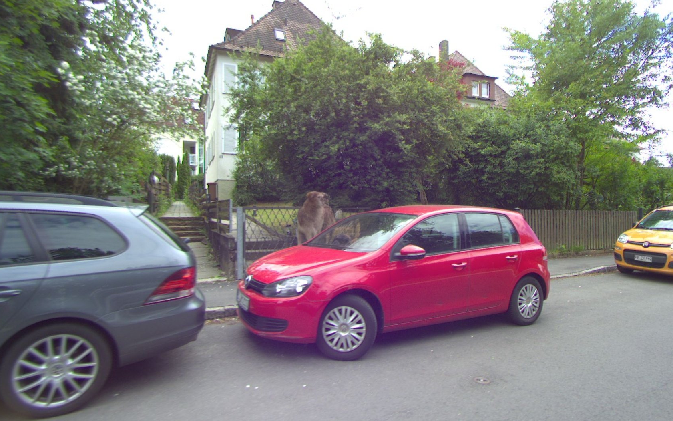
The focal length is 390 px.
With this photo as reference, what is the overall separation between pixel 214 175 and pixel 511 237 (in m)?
17.6

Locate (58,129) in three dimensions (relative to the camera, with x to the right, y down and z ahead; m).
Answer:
(-4.68, -1.32, 6.89)

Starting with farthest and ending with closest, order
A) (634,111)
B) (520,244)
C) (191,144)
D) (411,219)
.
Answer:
(191,144) > (634,111) > (520,244) > (411,219)

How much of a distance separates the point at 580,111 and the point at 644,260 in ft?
20.6

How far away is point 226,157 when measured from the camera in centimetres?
1998

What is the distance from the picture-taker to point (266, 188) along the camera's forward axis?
693 inches

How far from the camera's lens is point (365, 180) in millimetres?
8417

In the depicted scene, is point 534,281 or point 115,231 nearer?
point 115,231

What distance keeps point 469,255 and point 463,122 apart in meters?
4.82

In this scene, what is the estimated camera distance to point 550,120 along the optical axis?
36.1 ft

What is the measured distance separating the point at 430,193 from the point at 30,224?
21.5 metres

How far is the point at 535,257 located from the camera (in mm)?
5055

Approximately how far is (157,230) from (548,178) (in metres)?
11.0

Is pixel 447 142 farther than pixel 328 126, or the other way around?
pixel 447 142

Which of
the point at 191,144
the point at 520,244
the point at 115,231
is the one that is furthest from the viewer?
the point at 191,144

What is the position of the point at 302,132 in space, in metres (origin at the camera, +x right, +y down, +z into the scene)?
(-0.71, -1.57, 8.26)

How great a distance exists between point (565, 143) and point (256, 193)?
12.7 m

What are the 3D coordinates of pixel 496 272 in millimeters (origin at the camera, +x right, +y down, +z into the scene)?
(1931, 720, 4679)

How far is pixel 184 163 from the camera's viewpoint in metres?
40.6

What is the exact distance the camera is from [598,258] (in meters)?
9.51

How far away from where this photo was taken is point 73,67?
5.00 m

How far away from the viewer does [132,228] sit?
10.3 ft

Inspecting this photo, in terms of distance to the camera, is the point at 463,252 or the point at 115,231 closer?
the point at 115,231
